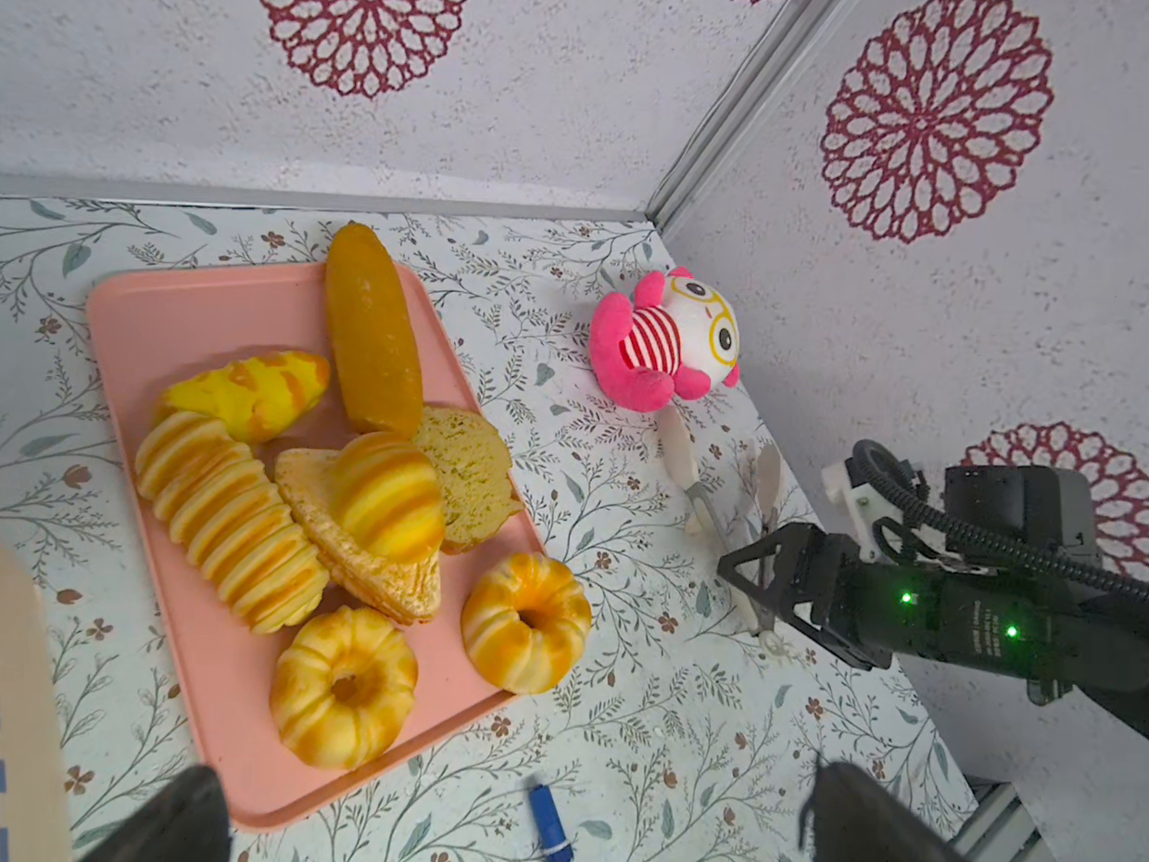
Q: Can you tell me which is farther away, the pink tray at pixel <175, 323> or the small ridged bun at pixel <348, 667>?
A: The pink tray.
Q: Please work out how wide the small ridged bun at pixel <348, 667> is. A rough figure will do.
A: 8 centimeters.
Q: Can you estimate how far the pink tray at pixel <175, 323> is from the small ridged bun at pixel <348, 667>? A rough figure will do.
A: 28 centimeters.
